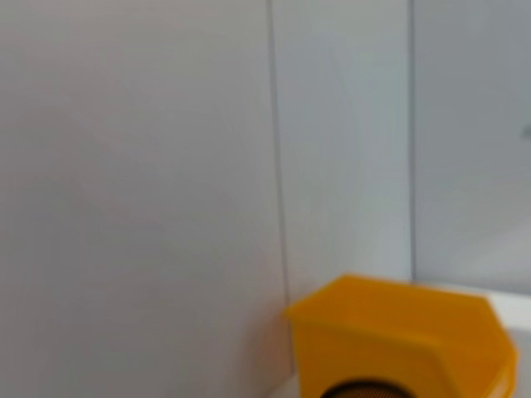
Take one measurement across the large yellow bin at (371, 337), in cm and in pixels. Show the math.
Physical size ≈ 23.2 cm
Edges: (294, 337), (508, 337)
Apparent size = 508 − 294 = 214 px
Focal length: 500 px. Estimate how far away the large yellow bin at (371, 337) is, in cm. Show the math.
Distance from the camera = focal length × physical size ÷ apparent size = 500 × 23.2 ÷ 214 = 54.2 cm
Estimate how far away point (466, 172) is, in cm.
90.0
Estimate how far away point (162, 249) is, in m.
0.49
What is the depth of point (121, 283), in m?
0.46
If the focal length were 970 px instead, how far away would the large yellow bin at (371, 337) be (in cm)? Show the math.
Distance from the camera = focal length × physical size ÷ apparent size = 970 × 23.2 ÷ 214 = 105.2 cm
